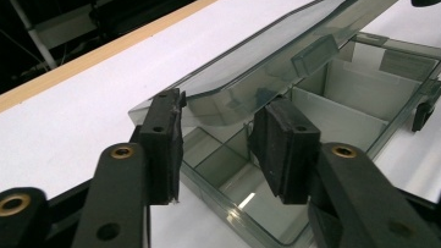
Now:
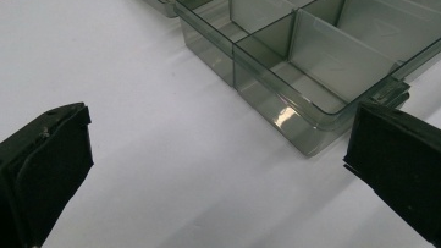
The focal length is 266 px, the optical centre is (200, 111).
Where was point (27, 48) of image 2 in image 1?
[4, 176]
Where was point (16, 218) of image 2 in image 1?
on the gripper
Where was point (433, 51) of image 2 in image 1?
[371, 155]
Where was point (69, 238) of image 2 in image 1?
out of view
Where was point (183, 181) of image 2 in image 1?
out of view
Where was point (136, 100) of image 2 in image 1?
hidden
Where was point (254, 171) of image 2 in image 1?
out of view
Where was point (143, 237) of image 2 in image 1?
out of view
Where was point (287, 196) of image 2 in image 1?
out of view
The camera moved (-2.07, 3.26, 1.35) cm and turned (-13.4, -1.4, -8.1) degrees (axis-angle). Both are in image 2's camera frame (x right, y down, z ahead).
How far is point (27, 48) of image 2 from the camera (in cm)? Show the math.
In image 1: (4, 176)
Lens distortion: small
With the camera's turn undone = (4, 176) rotated by (13.4, 1.4, 8.1) degrees = (14, 86)
Shift in y = 86 − 48 = 38 px
Pixels from centre = 86 − 111 = -25 px
Depth = (focal length × move down − pixels from centre × move ahead) / shift = (266 × 3.26 − (-25) × 1.35) / 38 = (867.16 − (-33.75)) / 38 = 900.91 / 38 = 23.7 cm
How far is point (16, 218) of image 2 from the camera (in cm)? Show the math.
In image 1: it moves with the camera, so can't triangulate
Estimated depth ≈ 5.9 cm
